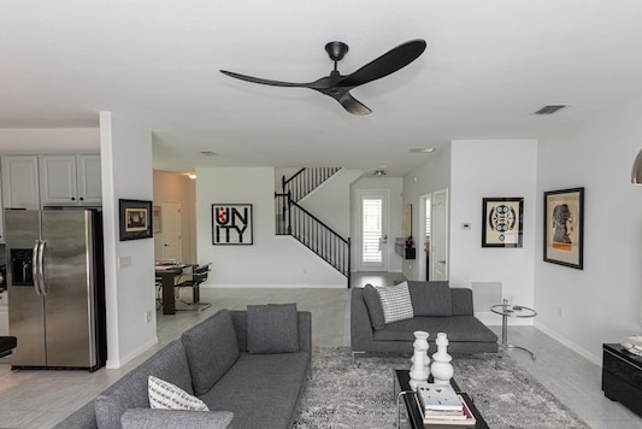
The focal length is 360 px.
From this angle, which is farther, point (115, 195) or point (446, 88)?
point (115, 195)

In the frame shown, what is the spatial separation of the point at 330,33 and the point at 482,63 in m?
1.18

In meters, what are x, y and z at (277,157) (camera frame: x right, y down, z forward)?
(-0.79, -1.05, 6.81)

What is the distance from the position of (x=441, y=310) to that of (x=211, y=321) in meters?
2.73

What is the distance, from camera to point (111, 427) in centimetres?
159

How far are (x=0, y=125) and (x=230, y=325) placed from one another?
414 cm

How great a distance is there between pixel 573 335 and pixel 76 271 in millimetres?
5681

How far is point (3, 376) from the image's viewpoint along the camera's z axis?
12.6 ft

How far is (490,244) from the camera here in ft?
17.0

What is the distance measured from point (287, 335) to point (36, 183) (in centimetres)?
364

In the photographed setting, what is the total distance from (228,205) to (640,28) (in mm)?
7523

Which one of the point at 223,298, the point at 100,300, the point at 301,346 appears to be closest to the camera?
the point at 301,346

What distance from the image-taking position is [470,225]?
5222mm

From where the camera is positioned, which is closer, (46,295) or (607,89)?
(607,89)

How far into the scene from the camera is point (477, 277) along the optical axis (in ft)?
17.1

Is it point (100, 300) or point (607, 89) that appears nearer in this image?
point (607, 89)

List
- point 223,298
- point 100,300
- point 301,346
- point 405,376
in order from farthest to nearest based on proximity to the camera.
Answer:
point 223,298, point 100,300, point 301,346, point 405,376

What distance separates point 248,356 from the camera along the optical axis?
317cm

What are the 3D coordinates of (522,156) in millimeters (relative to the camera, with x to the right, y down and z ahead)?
(2954, -849, 5190)

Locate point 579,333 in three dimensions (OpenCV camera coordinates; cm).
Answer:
(304, 140, 402)

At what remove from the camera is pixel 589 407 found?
9.32 feet

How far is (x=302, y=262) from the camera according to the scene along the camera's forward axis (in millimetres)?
8391

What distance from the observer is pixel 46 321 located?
3921 millimetres
